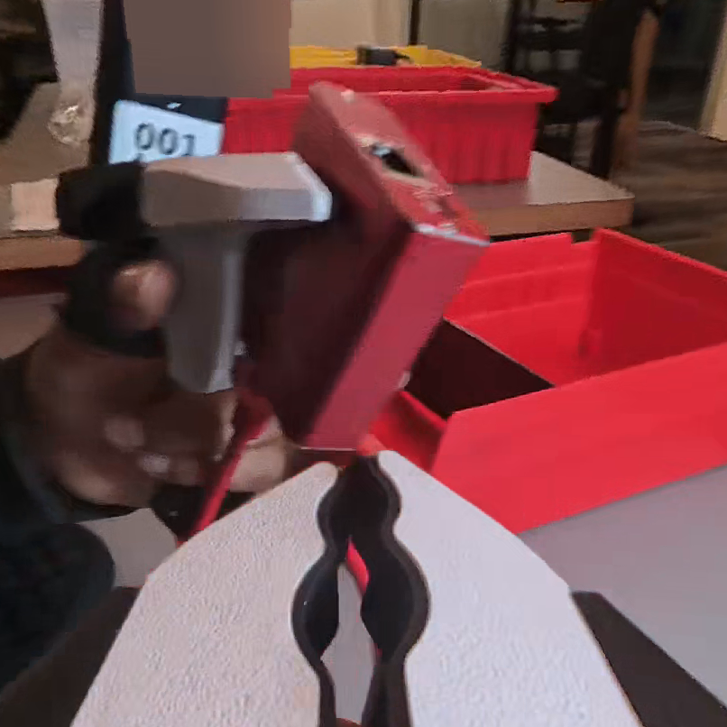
Between the red bin at 621,381 and the switch at 377,260, the lens is nearest to the switch.
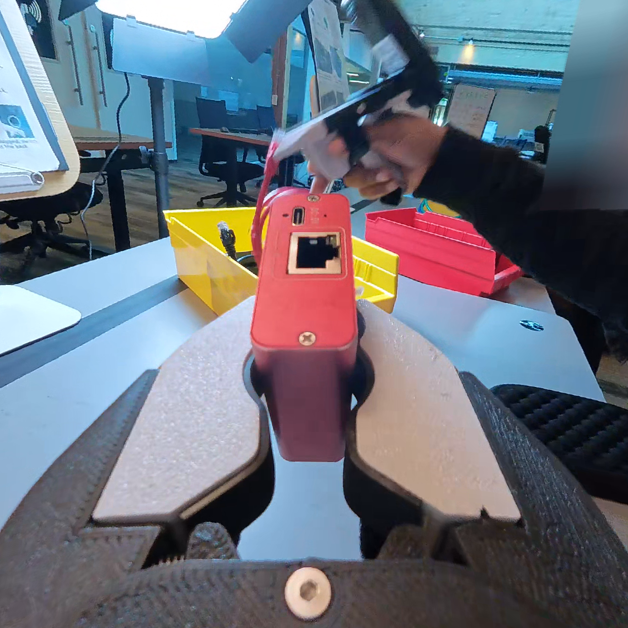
Between the red switch at 304,333 and the grey table at 2,407, the lens is nearest to the red switch.
